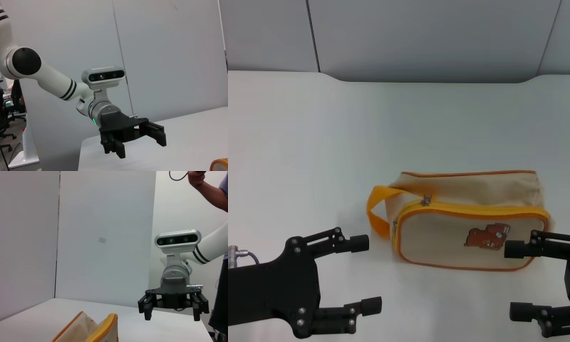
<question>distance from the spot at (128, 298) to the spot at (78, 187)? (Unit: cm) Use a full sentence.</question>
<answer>As the crow flies, the spot at (128, 298) to the spot at (78, 187) is 51.4 cm.</answer>
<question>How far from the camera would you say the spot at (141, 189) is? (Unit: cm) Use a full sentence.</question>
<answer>Along the camera's viewing axis, the spot at (141, 189) is 87.3 cm out.</answer>
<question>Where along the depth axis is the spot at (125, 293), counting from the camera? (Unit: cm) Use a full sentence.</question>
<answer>In this image, the depth of the spot at (125, 293) is roughly 90.2 cm.</answer>
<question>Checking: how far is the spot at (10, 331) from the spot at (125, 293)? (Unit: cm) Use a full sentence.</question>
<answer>The distance from the spot at (10, 331) to the spot at (125, 293) is 45.8 cm.</answer>
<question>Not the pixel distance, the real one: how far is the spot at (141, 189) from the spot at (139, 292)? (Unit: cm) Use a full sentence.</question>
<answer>Going straight from the spot at (141, 189) to the spot at (139, 292) covers 41.6 cm.</answer>
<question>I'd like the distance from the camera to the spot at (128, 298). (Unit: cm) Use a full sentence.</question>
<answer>The camera sees the spot at (128, 298) at a depth of 90.0 cm.</answer>
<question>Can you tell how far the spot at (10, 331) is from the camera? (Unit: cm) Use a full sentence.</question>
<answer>The estimated depth of the spot at (10, 331) from the camera is 58.7 cm.</answer>
